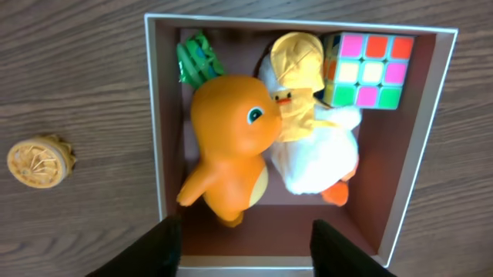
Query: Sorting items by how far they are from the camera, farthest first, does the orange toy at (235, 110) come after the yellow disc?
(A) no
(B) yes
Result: B
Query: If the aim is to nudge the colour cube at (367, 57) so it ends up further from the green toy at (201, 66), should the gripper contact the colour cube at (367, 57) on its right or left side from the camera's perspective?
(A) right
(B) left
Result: B
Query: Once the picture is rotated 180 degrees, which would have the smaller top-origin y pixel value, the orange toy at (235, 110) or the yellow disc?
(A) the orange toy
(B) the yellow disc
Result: B
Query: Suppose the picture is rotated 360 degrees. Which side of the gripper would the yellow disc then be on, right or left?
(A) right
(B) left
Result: B
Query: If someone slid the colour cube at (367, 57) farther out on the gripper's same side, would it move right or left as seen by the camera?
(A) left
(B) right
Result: B
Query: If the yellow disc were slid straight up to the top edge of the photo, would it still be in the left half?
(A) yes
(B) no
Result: A
